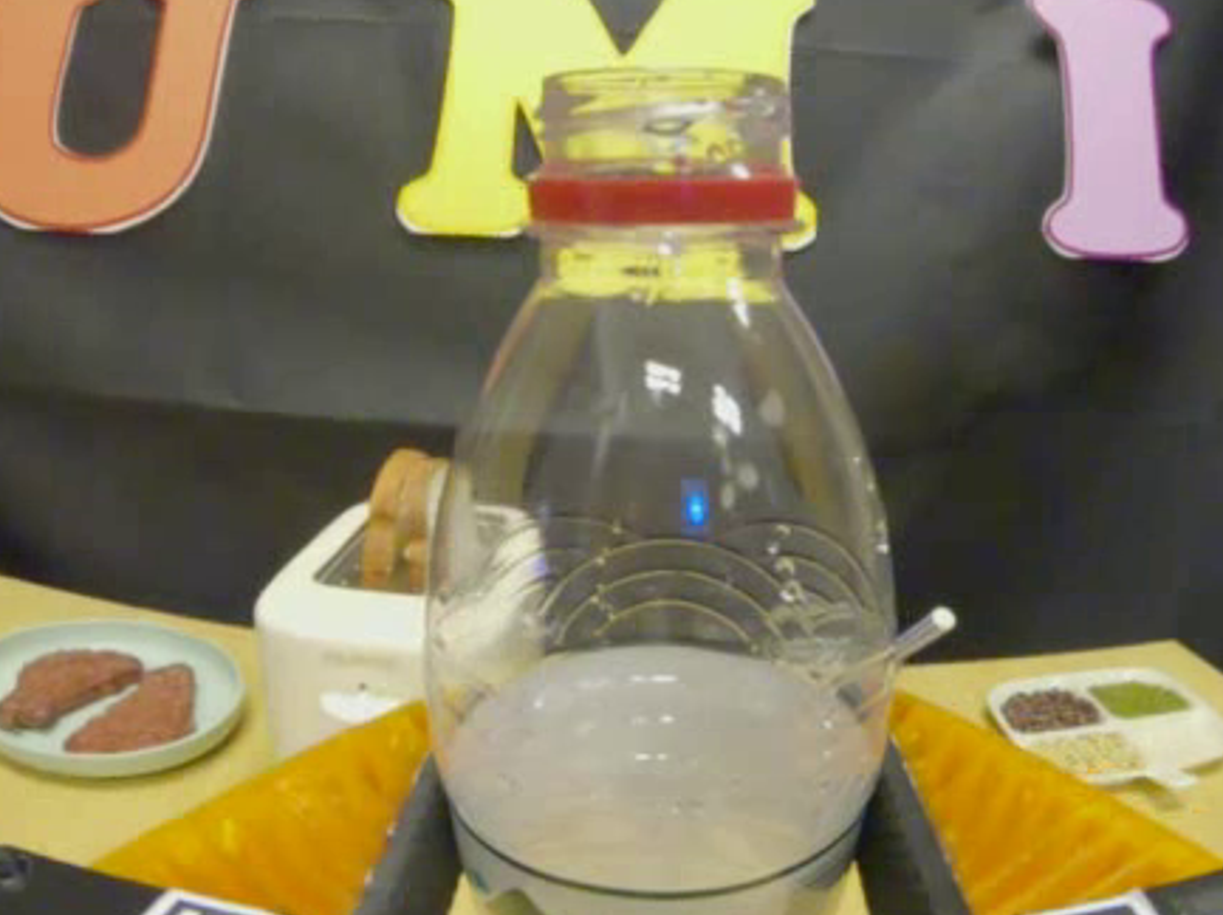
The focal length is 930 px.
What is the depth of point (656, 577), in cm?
9.2
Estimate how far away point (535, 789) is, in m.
0.092
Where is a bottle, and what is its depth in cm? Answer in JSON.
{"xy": [653, 571], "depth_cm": 9.2}
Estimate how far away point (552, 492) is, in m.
0.094
